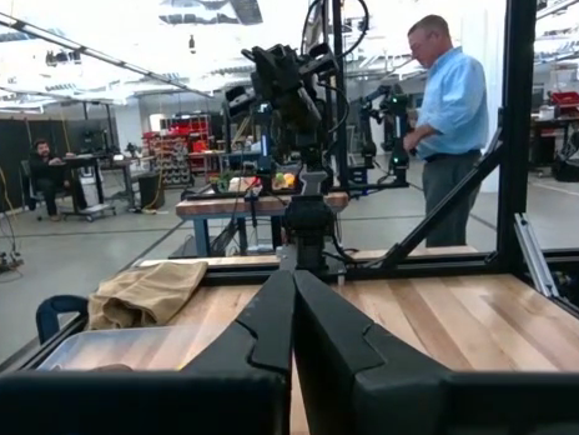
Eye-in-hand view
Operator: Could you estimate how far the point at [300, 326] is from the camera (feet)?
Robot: ~0.3 ft
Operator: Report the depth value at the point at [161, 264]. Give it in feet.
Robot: ~2.8 ft
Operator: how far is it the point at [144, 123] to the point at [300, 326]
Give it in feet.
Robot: ~19.1 ft
